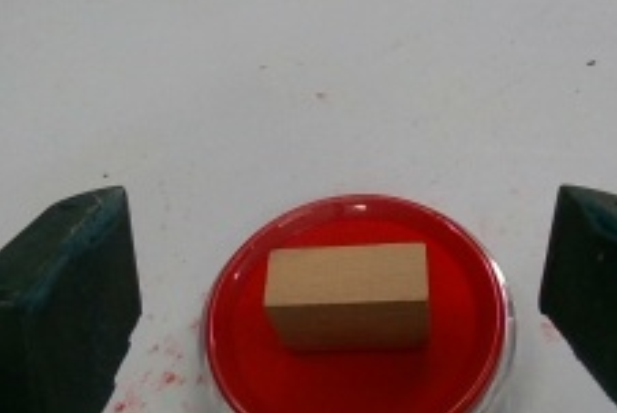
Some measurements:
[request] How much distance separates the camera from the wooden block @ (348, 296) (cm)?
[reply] 12.7cm.
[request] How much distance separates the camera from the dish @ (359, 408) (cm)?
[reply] 13.7cm.
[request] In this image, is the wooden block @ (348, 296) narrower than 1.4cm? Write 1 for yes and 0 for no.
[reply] 0
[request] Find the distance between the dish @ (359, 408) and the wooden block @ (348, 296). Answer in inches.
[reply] 1.1in.
